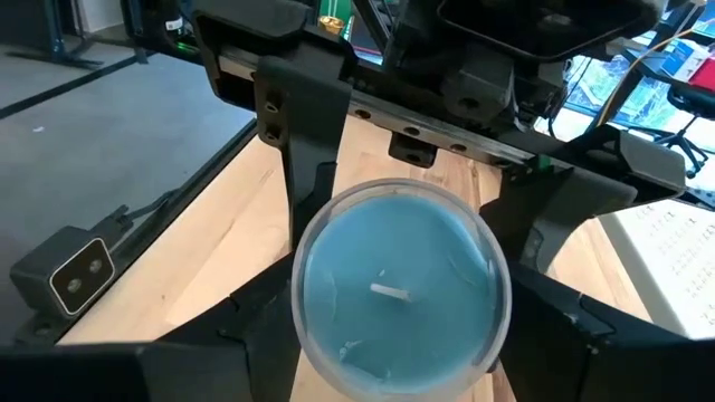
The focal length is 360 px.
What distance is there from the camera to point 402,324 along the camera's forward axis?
0.082 m

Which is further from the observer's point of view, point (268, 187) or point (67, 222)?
point (67, 222)

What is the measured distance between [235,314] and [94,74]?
8.971ft

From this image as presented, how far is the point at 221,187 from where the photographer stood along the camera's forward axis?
398 mm

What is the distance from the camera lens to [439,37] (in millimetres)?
121

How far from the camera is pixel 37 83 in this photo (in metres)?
1.953

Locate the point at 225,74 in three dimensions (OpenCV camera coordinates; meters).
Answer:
(-0.052, -0.048, 0.135)

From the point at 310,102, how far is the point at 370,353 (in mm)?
73

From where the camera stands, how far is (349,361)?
81 mm

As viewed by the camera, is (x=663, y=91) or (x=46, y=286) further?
(x=663, y=91)

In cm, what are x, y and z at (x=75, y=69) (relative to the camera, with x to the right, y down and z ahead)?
(-173.0, -78.9, 213.7)

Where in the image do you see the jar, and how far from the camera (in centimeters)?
[397, 284], 8.4 centimeters

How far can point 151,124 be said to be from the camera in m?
1.903

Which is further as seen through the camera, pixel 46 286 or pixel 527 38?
pixel 46 286

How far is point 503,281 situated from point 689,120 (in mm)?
4208

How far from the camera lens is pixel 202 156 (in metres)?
1.783

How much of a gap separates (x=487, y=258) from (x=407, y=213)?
0.021 metres

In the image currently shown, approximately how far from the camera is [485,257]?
0.084 m
